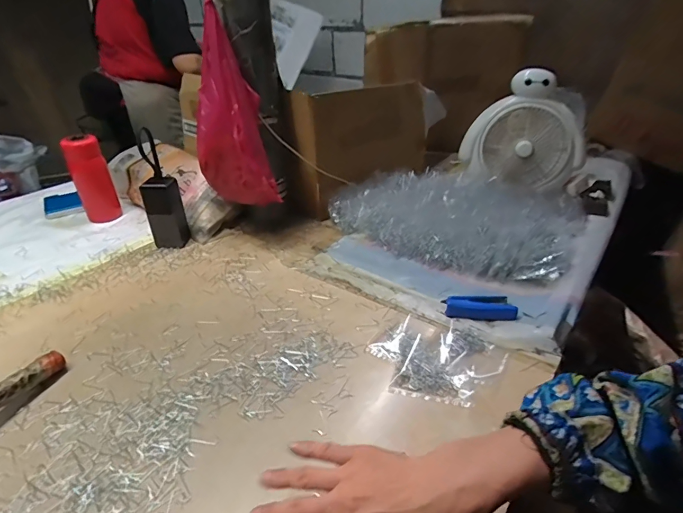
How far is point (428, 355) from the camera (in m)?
0.518
